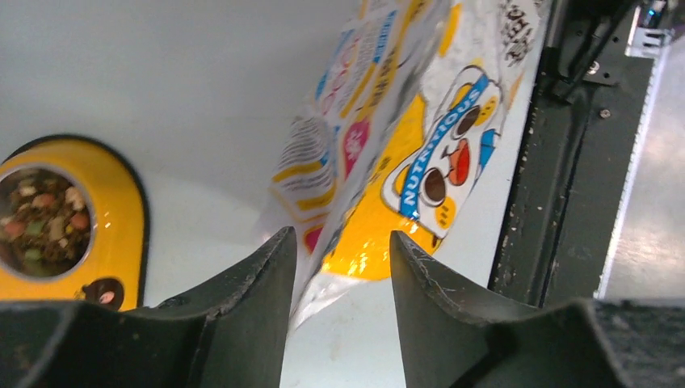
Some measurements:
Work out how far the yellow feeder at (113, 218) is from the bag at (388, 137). 0.374 m
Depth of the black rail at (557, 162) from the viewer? 0.403 m
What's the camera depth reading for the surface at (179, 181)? 0.432 m
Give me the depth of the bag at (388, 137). 0.177 m
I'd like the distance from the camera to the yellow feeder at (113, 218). 0.403 m
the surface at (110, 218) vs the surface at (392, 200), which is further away the surface at (110, 218)
